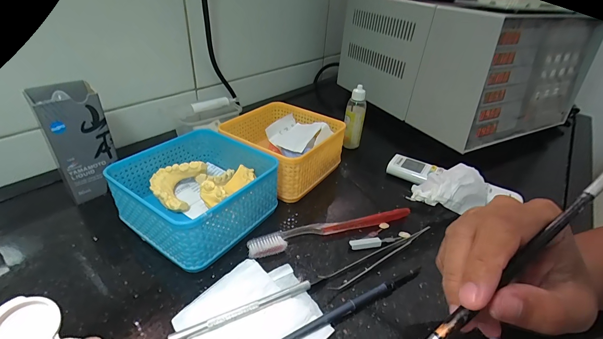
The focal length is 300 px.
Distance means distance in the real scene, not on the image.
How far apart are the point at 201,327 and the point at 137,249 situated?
11.2 cm

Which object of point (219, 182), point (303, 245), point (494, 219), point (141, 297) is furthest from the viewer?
point (219, 182)

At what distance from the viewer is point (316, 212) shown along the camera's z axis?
349 mm

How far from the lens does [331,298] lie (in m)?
0.26

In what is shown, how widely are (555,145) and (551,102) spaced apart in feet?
0.71

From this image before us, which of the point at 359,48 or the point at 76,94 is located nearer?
the point at 76,94

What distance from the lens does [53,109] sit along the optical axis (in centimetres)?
28.7

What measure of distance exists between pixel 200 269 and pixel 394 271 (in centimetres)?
18.1

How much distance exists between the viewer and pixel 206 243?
0.858 feet

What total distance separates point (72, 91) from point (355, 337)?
37.7cm

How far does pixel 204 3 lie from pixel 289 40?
0.53 meters

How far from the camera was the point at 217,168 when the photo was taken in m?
0.39

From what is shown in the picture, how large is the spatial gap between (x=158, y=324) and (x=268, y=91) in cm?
69.2

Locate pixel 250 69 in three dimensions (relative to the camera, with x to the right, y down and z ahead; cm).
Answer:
(-20.4, -40.0, 119.6)

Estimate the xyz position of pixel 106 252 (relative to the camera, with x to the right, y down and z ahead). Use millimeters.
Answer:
(-186, 80, 284)

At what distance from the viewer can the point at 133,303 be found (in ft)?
0.80

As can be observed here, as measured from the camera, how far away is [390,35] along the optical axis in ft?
1.75

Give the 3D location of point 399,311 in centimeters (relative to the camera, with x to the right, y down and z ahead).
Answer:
(8.3, 12.0, 25.2)

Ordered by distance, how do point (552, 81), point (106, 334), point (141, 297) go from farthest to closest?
point (552, 81)
point (141, 297)
point (106, 334)

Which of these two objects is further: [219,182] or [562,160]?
[562,160]

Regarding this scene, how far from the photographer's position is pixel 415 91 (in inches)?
23.36

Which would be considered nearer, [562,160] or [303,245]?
[303,245]

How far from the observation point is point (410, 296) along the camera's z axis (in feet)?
0.87
